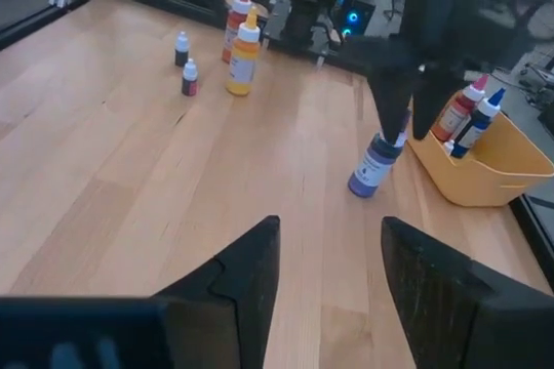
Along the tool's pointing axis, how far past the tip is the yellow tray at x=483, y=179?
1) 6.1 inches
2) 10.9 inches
2)
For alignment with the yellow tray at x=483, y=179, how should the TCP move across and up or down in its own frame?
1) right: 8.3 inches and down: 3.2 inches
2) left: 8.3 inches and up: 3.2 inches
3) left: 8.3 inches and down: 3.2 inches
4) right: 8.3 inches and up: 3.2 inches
1)
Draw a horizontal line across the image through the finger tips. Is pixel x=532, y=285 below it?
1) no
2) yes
2)
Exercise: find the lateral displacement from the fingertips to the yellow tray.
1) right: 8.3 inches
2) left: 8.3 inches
1)
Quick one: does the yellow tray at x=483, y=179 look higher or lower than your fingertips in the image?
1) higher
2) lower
1)
